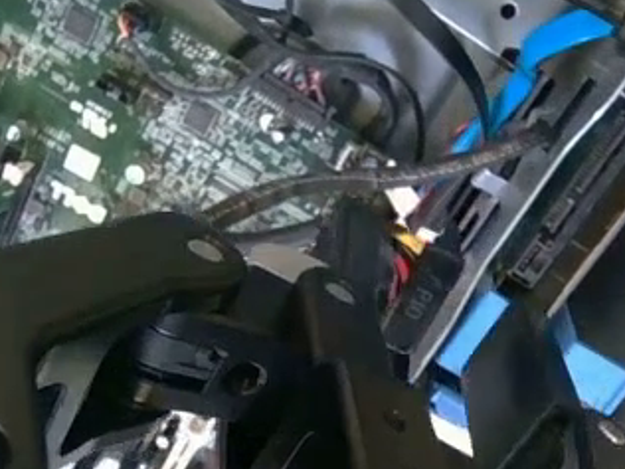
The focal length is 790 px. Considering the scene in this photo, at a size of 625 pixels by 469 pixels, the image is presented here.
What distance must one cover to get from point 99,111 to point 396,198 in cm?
14.1

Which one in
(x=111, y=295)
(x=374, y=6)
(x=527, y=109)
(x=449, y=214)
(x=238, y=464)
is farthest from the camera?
(x=374, y=6)

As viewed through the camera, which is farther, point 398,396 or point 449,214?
point 449,214

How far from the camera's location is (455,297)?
0.220 m

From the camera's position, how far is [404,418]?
0.095 m

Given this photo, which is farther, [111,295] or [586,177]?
[586,177]

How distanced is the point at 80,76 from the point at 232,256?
0.852ft

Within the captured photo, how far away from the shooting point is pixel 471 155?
0.219 meters

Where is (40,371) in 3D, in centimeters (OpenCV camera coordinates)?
(-3.1, 1.6, 9.3)

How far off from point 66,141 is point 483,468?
10.87 inches

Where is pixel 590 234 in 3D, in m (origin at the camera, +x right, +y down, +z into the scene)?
(0.074, 0.000, 0.203)

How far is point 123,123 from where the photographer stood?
14.00 inches

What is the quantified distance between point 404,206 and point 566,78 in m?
0.086

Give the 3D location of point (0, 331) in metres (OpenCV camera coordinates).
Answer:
(-0.032, 0.010, 0.084)

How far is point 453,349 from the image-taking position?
21.7 cm

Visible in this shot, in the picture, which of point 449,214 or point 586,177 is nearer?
point 586,177

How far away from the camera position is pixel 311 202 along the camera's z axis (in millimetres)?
349

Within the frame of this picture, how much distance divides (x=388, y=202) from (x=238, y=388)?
0.194 m

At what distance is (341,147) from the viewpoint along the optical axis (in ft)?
1.123

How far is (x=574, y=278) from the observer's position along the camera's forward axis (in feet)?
0.687

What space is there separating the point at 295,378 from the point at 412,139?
241 millimetres

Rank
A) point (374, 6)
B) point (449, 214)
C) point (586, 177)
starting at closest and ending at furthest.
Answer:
point (586, 177)
point (449, 214)
point (374, 6)

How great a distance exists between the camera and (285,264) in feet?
0.424
